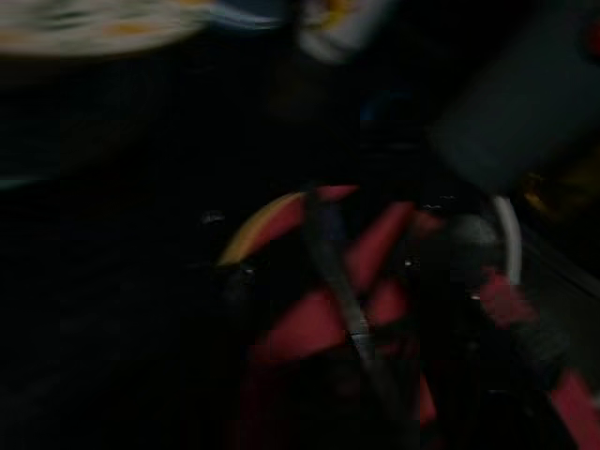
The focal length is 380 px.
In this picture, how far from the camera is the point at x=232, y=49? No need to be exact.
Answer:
0.31 m
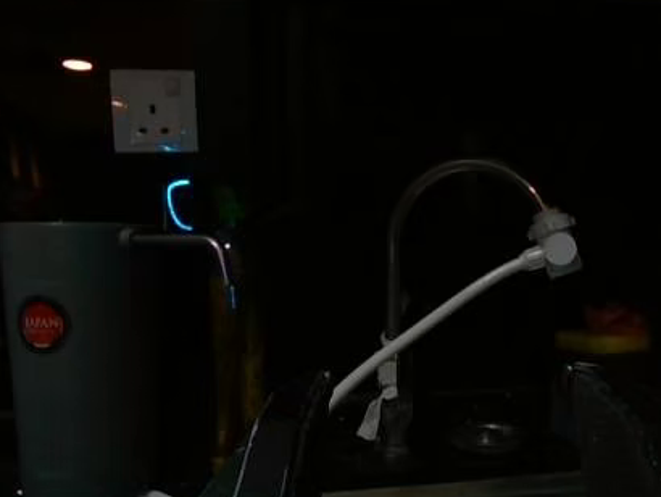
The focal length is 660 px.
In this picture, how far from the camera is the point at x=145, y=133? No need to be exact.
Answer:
0.70 m
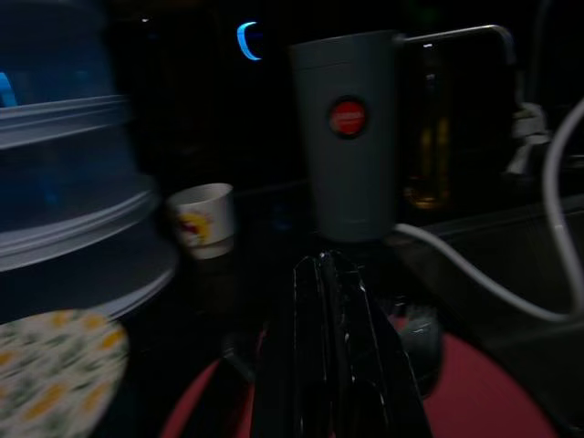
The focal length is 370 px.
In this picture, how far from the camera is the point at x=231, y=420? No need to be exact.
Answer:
0.23 m
